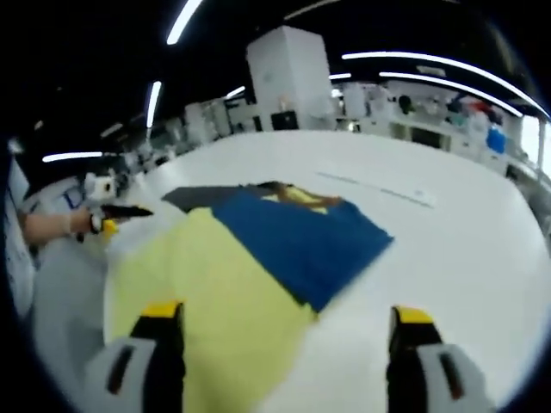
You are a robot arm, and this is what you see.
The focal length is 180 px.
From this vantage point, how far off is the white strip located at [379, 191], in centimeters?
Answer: Roughly 32.7 centimeters from the viewpoint.
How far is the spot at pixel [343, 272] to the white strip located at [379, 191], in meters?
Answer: Roughly 0.223 meters.
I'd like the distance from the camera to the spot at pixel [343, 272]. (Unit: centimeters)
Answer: About 18.7 centimeters.
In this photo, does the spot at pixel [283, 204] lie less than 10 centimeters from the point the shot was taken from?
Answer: no
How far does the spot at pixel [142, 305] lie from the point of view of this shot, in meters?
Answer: I'd say 0.179 meters.
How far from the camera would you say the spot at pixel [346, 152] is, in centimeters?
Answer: Around 57.1 centimeters.
